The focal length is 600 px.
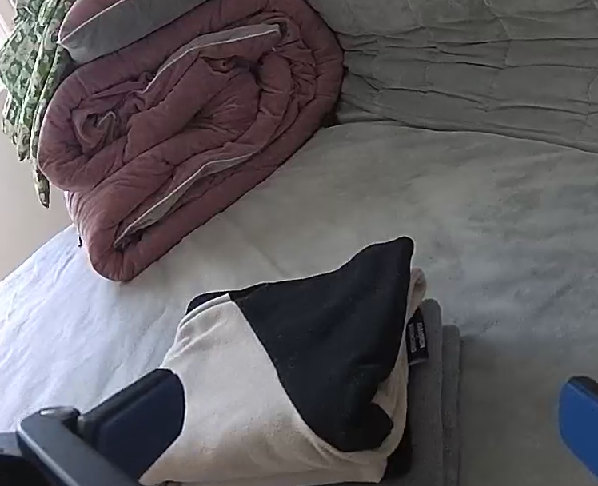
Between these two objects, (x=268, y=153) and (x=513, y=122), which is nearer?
(x=513, y=122)

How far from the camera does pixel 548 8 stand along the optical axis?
1.598ft

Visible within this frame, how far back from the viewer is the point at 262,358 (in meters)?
0.314

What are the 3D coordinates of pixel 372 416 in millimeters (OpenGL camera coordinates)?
(31, -75, -250)

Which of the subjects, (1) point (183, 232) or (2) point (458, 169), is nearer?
(2) point (458, 169)

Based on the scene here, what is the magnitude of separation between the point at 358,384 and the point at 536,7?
424mm

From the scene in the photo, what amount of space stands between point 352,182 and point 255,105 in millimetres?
302

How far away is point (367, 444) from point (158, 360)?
343mm

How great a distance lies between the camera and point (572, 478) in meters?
0.226

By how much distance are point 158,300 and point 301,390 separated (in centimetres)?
43.8

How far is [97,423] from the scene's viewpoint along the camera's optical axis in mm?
96

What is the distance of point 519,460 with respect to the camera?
9.95 inches

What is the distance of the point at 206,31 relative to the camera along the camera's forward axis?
85.2 centimetres

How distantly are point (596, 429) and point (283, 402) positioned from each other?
194 mm

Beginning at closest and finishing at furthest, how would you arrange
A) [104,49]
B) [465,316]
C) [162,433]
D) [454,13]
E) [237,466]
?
1. [162,433]
2. [237,466]
3. [465,316]
4. [454,13]
5. [104,49]

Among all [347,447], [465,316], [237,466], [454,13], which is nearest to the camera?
[347,447]

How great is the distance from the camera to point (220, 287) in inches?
24.30

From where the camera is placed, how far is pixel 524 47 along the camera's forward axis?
54.1 centimetres

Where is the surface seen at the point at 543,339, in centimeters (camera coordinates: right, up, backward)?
(13.4, -5.4, -30.6)

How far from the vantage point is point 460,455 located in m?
0.264

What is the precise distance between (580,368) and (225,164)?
663mm

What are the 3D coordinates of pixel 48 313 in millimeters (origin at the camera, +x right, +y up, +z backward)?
(-407, -113, -898)
